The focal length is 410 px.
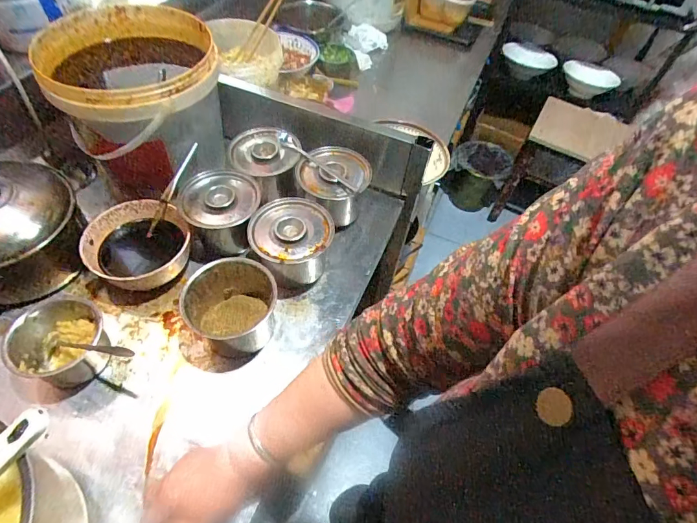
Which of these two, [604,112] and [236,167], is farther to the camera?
[604,112]

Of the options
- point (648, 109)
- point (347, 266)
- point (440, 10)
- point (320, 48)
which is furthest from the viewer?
point (648, 109)

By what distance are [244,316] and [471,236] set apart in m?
1.469

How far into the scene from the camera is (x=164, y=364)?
1.763ft

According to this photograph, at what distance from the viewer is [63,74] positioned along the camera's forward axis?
62.5 centimetres

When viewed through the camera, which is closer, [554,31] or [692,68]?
[692,68]

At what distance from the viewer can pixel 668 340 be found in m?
0.150

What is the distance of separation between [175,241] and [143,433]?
0.954 feet

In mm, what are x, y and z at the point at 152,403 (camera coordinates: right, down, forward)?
(-242, 176, 501)

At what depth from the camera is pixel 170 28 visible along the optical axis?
0.702 m

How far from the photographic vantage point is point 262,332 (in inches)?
22.04

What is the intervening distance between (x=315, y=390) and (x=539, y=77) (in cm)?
179.7

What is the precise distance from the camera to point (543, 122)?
1461mm

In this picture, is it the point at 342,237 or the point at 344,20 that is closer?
the point at 342,237

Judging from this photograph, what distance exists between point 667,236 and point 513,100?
183.5cm

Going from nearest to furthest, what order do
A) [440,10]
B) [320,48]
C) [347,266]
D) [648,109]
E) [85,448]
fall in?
[85,448] → [347,266] → [320,48] → [440,10] → [648,109]

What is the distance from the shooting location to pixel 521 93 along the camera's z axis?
174.7 centimetres

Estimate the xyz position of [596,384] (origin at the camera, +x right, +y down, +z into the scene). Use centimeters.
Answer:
(10.0, 4.9, 16.3)

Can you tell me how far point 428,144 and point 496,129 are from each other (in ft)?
4.327

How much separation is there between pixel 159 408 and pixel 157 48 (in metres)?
0.599

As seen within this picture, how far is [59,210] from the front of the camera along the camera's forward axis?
21.76 inches

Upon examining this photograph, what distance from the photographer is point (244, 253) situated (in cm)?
65.0

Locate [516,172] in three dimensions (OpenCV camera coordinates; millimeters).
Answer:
(674, -357, 1625)
